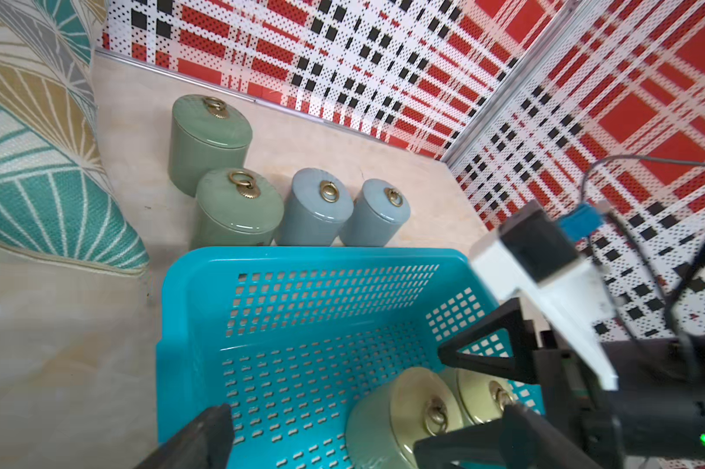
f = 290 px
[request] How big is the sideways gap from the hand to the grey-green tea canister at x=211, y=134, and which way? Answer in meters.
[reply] left 0.162
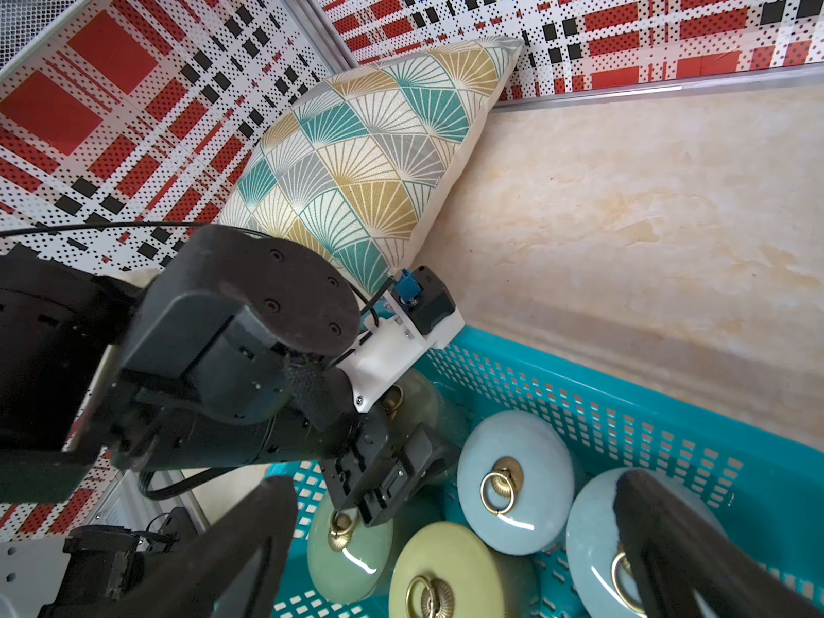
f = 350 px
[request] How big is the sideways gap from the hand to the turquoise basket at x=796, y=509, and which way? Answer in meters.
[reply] right 0.169
